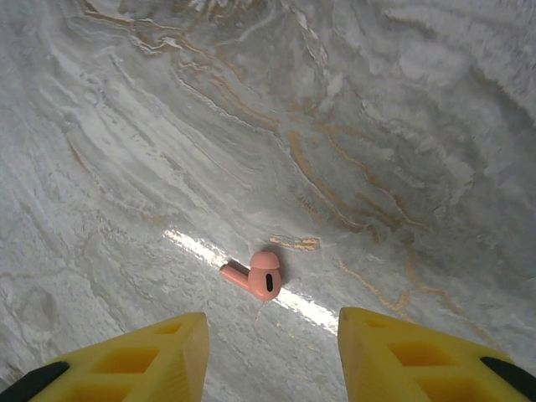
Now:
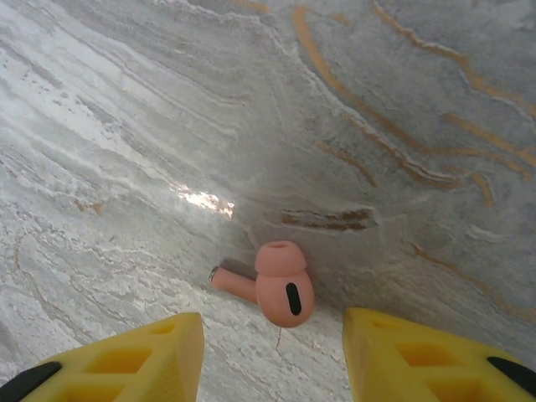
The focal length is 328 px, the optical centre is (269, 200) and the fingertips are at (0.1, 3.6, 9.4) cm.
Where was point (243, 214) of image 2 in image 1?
[246, 234]
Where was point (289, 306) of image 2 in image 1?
[266, 287]
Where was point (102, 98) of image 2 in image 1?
[177, 156]
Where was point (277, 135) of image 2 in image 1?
[273, 191]
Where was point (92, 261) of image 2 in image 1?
[140, 255]
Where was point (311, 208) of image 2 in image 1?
[286, 234]
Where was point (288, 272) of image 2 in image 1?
[268, 268]
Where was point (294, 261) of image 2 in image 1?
[273, 263]
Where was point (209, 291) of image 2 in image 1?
[217, 281]
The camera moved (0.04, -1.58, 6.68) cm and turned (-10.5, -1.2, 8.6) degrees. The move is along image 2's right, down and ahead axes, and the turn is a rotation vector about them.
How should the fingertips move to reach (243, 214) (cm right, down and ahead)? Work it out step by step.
Match in image 1: (246, 234)
Lens distortion: small
With the camera's turn undone = (246, 234) rotated by (10.5, 1.2, -8.6) degrees = (254, 176)
Disparity in y = 176 - 214 = -38 px
Pixels from centre = 176 - 200 = -24 px
Depth = (focal length * move down - pixels from centre * move ahead) / disparity = (328 * (-1.58) - (-24) * 6.68) / (-38) = (-518.24 - (-160.32)) / (-38) = -357.92 / (-38) = 9.4 cm
Right of the camera = (x - centre x) * depth / focal length = (243 - 269) * 9.4 / 328 = -0.7 cm
Down from the camera = (y - centre y) * depth / focal length = (214 - 200) * 9.4 / 328 = 0.4 cm
Offset = (right, down, depth) - fingertips = (-0.7, 0.4, 9.4) - (0.1, 3.6, 9.4) = (-0.8, -3.2, 0.0) cm
Would the fingertips close on that exact spot? no
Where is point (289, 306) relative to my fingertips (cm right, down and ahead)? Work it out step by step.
Match in image 1: (266, 287)
Lens distortion: small
With the camera's turn undone = (266, 287) rotated by (10.5, 1.2, -8.6) degrees = (281, 224)
Disparity in y = 224 - 306 = -82 px
Pixels from centre = 224 - 200 = 24 px
Depth = (focal length * move down - pixels from centre * move ahead) / disparity = (328 * (-1.58) - 24 * 6.68) / (-82) = (-518.24 - 160.32) / (-82) = -678.56 / (-82) = 8.3 cm
Right of the camera = (x - centre x) * depth / focal length = (289 - 269) * 8.3 / 328 = 0.5 cm
Down from the camera = (y - centre y) * depth / focal length = (306 - 200) * 8.3 / 328 = 2.7 cm
Offset = (right, down, depth) - fingertips = (0.5, 2.7, 8.3) - (0.1, 3.6, 9.4) = (0.4, -0.9, -1.1) cm
Would the fingertips close on that exact spot? maybe
